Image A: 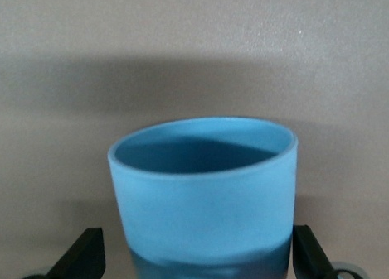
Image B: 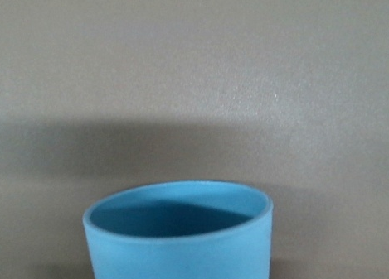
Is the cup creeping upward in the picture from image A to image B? no
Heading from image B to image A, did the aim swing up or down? down
